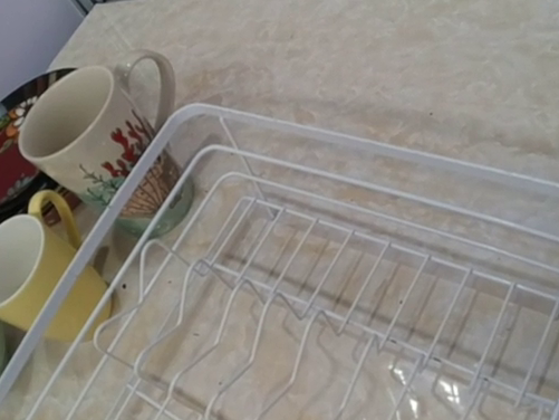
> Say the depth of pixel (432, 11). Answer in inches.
20.7 inches
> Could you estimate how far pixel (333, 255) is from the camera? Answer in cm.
42.2 centimeters
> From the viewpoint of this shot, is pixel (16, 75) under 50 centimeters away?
no
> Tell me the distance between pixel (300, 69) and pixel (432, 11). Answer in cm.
14.0 centimeters
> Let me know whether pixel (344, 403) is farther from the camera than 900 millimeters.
no
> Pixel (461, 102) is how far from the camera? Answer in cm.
45.2 centimeters
